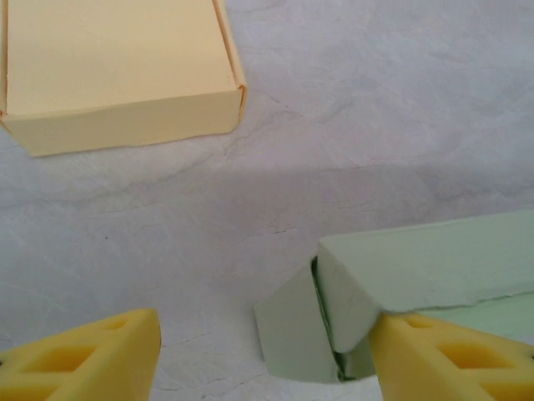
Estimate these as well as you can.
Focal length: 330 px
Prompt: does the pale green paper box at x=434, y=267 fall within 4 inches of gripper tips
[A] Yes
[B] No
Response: [A] Yes

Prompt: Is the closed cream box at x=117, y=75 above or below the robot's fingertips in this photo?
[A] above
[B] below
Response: [A] above

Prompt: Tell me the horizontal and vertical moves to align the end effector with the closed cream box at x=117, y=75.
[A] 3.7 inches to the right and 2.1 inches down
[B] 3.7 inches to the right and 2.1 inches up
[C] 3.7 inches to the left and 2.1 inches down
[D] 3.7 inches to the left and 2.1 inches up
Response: [D] 3.7 inches to the left and 2.1 inches up

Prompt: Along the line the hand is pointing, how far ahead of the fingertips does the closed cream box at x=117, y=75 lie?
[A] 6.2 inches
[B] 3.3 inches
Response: [A] 6.2 inches

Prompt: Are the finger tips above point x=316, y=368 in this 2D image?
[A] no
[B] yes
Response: [B] yes

